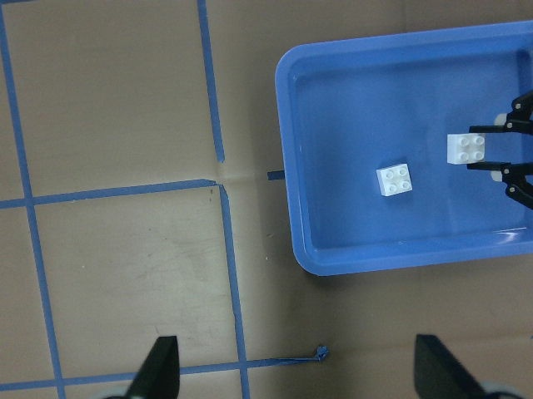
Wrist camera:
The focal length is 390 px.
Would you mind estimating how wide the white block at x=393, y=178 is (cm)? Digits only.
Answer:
3.5
